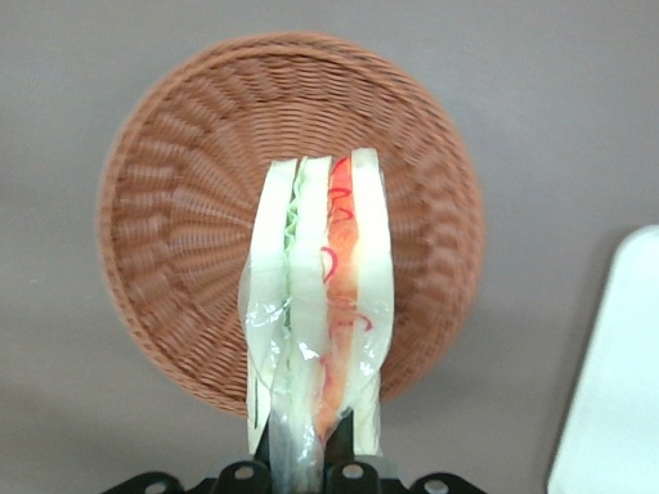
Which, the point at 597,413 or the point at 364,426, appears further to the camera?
the point at 597,413

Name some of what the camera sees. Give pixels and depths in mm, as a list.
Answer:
- basket [182, 202]: 428 mm
- sandwich [319, 305]: 154 mm

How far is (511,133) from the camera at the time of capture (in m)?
0.401

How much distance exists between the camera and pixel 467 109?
403 mm

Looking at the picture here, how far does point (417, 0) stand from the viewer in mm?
401

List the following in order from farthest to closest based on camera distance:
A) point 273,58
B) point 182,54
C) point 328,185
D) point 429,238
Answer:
point 182,54 > point 429,238 > point 273,58 > point 328,185

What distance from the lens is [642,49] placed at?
383 mm

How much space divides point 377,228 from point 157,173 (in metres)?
0.290

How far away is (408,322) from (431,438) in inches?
4.64

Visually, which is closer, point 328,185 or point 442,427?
point 328,185

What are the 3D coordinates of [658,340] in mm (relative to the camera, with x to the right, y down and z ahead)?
(274, 78, 398)

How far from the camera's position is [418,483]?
0.356ft

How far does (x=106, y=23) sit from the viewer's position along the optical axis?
43.2 cm

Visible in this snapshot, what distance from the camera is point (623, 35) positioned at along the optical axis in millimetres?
384

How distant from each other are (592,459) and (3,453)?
0.546 meters

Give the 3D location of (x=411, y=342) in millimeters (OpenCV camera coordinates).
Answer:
(64, 75, 382)

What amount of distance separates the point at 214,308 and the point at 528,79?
320 mm

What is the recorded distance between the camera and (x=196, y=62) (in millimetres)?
368
